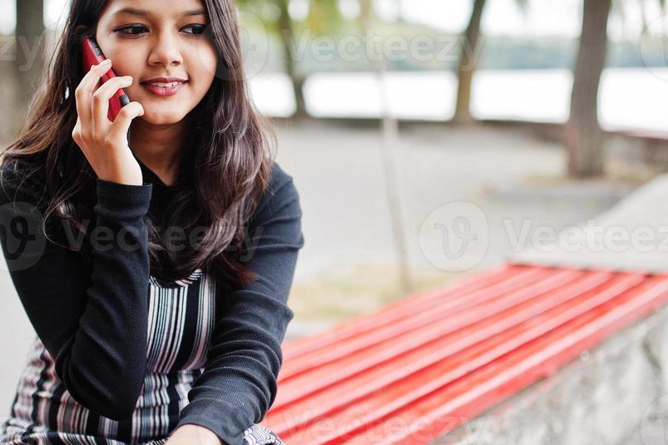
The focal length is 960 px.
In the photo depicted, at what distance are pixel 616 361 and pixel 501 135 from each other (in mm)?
14703

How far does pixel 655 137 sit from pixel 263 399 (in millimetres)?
12400

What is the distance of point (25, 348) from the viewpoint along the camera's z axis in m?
5.18

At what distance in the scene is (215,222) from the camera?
2.02 m

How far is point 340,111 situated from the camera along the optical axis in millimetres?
24029

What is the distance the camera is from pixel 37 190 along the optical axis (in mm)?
1931

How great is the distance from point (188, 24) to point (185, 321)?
0.61 metres

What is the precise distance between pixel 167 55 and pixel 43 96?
335mm

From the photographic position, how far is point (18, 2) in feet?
50.1

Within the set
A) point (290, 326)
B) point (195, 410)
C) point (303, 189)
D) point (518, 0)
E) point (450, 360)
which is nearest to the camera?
point (195, 410)

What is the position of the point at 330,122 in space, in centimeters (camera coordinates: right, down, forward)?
(-8, -212, 2052)

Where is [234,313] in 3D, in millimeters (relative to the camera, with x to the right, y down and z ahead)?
(-208, 189, 1974)

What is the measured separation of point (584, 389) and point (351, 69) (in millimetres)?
32005

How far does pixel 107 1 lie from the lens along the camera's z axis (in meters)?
1.95

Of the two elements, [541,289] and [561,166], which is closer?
[541,289]

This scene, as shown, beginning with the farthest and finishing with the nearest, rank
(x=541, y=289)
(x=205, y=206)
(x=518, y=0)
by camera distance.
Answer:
1. (x=518, y=0)
2. (x=541, y=289)
3. (x=205, y=206)

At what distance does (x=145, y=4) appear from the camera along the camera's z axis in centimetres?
192

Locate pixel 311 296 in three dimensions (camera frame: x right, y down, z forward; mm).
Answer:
(-145, 475, 6090)

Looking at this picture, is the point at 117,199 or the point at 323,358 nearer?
the point at 117,199

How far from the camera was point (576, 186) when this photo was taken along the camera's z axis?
1077 cm

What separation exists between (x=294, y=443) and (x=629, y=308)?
6.37ft

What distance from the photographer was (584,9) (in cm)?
1093

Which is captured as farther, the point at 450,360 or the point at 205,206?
the point at 450,360
